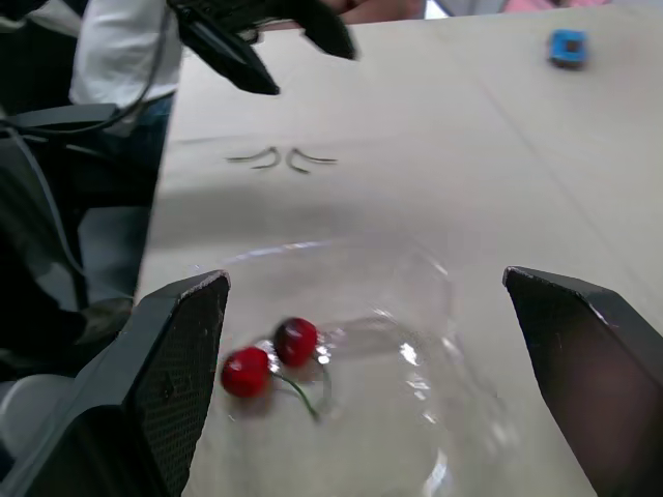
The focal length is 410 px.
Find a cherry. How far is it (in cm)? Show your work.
Pixel: (244, 373)
Opposite edges: (244, 348), (244, 397)
Apparent size = 397 − 348 = 49 px
Actual size ≈ 2.9 cm
Distance = focal length × actual size / apparent size = 410 × 2.9 / 49 = 24.3 cm
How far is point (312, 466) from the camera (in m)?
0.237
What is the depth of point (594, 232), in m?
0.348
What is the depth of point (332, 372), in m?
0.274
